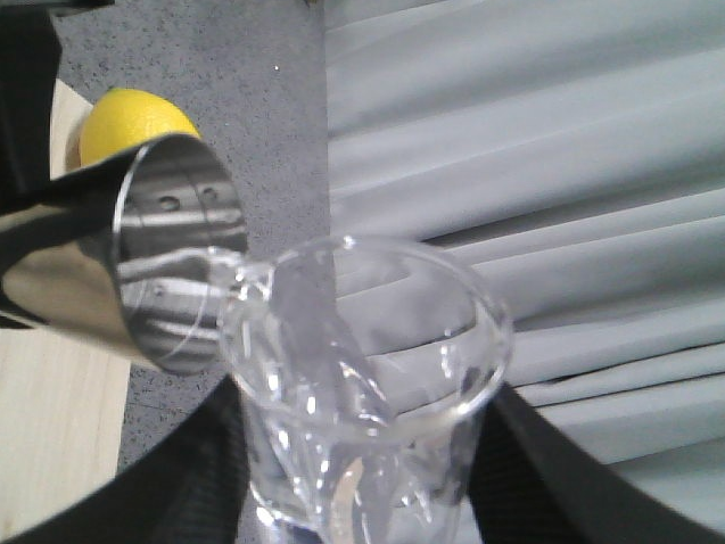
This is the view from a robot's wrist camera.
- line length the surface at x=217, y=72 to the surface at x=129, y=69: 126 millimeters
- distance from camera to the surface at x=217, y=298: 122 millimeters
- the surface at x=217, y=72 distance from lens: 509 millimeters
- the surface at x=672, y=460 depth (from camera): 513 millimeters
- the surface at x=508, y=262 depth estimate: 585 millimeters
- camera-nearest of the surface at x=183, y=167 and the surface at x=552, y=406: the surface at x=183, y=167
